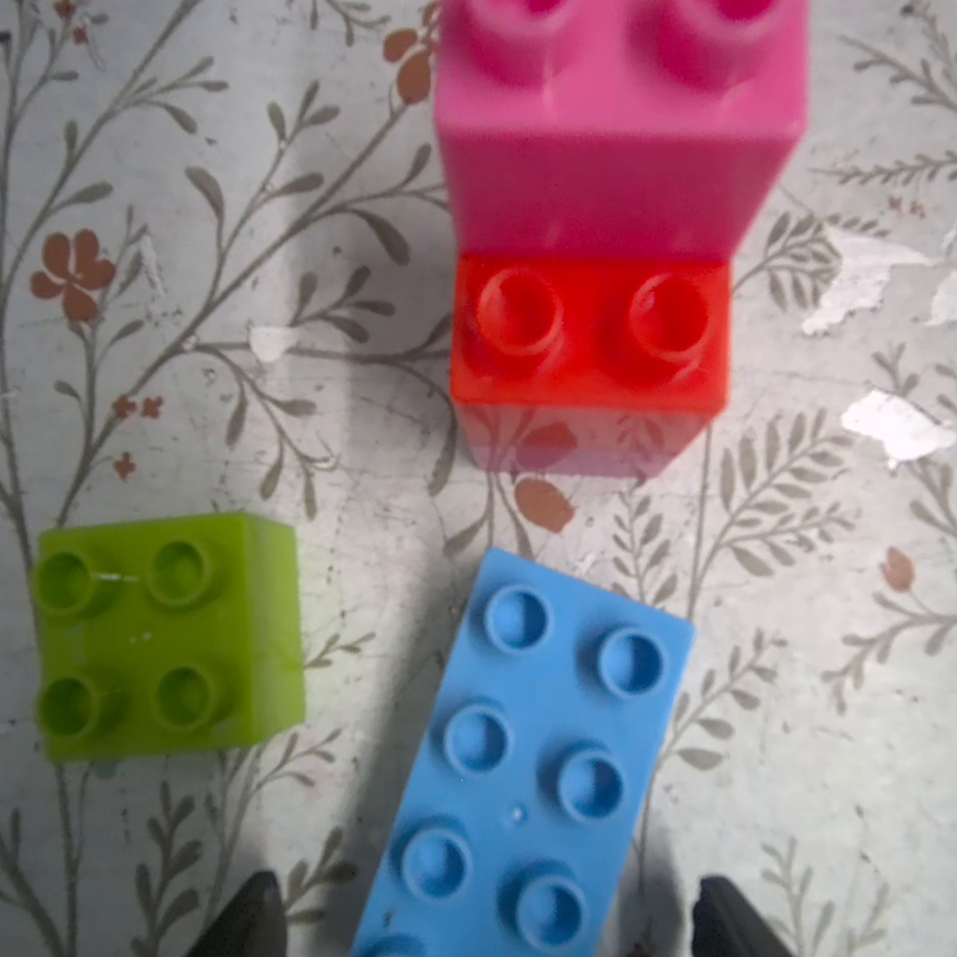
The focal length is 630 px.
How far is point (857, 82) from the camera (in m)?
0.112
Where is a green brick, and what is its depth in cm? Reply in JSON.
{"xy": [166, 640], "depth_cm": 9.0}
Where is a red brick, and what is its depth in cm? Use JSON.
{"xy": [588, 334], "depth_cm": 7.1}
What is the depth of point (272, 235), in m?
0.114
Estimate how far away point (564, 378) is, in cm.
7.1
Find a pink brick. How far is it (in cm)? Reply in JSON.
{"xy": [620, 137], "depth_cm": 5.3}
